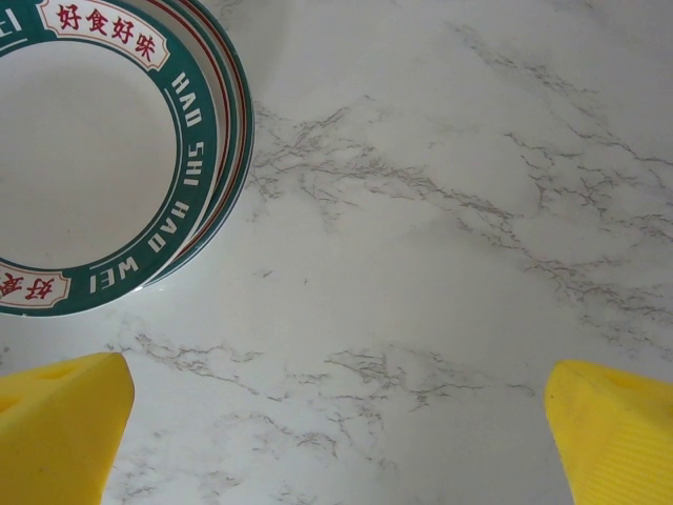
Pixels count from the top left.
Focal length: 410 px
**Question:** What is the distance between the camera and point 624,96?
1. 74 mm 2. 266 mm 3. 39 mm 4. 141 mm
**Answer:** 2

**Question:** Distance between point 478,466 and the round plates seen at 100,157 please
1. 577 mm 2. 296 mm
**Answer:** 2

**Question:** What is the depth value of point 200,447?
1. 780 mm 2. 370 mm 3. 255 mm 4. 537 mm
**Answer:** 3

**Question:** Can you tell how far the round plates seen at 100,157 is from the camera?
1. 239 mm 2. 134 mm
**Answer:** 1

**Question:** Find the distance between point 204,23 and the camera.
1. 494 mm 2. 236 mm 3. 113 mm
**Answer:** 2

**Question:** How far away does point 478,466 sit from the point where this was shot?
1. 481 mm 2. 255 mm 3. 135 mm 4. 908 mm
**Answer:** 2

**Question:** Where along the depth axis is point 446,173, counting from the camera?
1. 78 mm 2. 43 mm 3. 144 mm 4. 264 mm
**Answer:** 4

